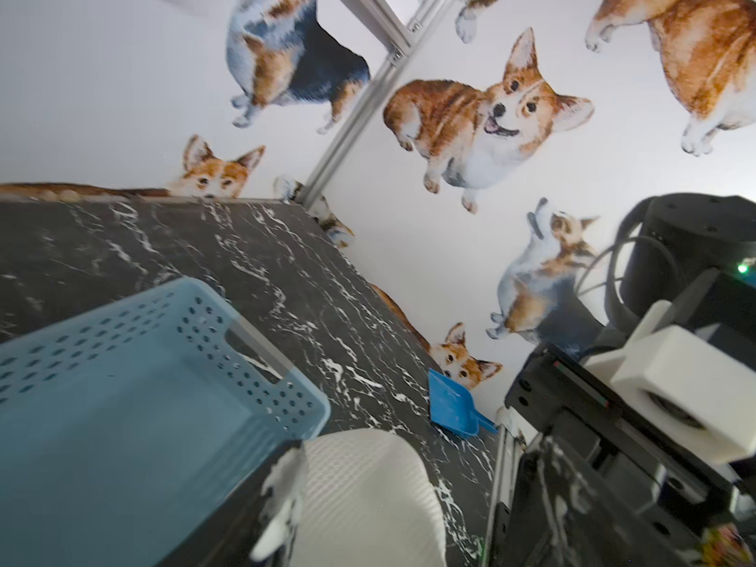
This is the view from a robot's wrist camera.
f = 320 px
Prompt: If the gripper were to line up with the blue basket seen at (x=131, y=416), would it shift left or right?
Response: left

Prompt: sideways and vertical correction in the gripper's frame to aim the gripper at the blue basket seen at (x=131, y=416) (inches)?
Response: left 10.9; down 6.1

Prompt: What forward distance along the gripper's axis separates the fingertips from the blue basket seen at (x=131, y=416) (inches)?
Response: 5.8

